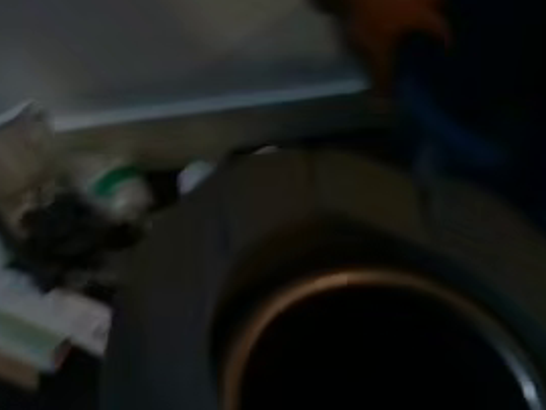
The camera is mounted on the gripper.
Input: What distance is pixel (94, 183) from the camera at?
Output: 79.3 cm
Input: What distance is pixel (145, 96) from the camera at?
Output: 79.7 cm
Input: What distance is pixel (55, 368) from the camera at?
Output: 73.4 cm
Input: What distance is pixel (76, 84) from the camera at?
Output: 78.0 cm
